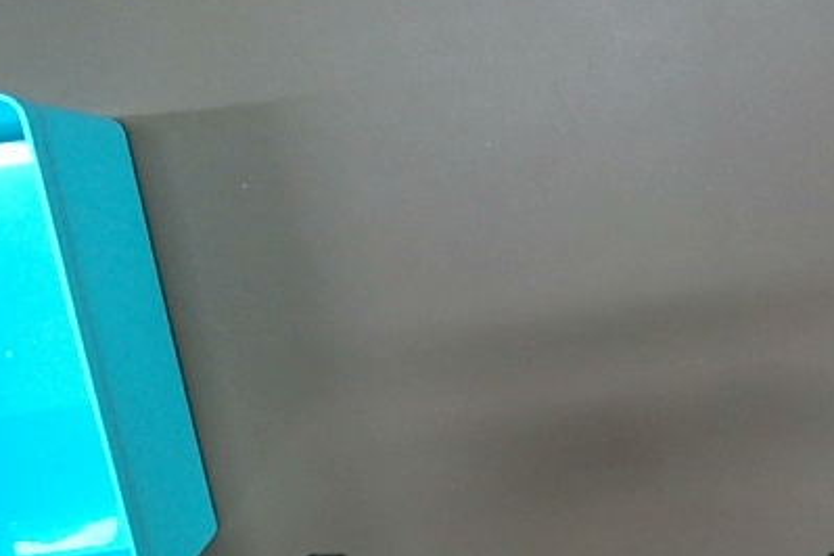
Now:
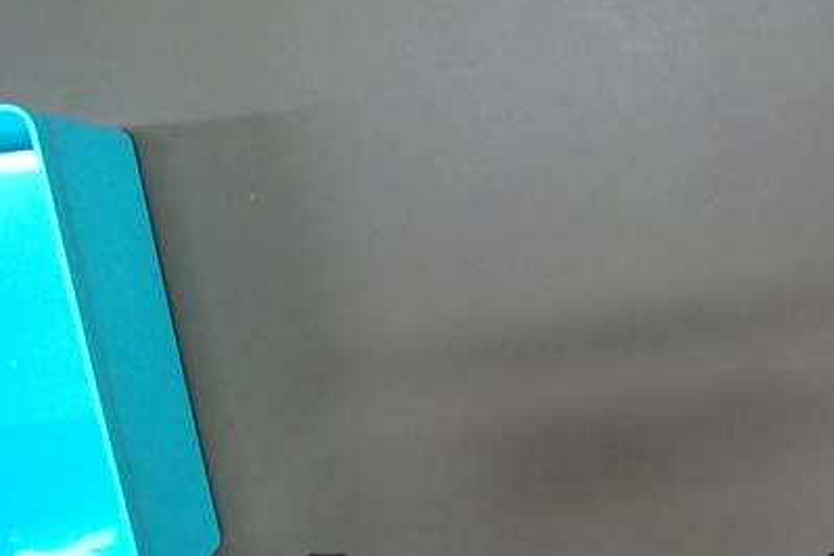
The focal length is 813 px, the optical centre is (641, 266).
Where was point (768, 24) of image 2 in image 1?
[759, 11]
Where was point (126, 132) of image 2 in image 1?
[119, 122]
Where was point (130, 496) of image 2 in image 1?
[126, 485]
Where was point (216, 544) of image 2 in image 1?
[212, 533]
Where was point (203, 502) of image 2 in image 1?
[200, 492]
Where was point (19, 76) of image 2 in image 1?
[11, 67]
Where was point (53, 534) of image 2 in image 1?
[51, 523]
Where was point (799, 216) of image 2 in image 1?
[792, 204]
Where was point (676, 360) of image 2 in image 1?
[669, 348]
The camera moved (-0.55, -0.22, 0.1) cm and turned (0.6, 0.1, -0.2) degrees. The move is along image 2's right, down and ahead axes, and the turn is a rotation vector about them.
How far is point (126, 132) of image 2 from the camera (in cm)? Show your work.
In image 1: (119, 122)
Lens distortion: small
Corrected for the turn = (119, 122) rotated by (-0.6, -0.1, 0.2) degrees = (118, 129)
Parallax in x = 118 - 126 = -8 px, too small to triangulate
Depth ≈ 53.4 cm
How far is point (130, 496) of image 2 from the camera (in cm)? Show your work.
In image 1: (126, 485)
Lens distortion: small
Corrected for the turn = (126, 485) rotated by (-0.6, -0.1, 0.2) degrees = (122, 493)
Parallax in x = 122 - 130 = -8 px, too small to triangulate
Depth ≈ 47.2 cm
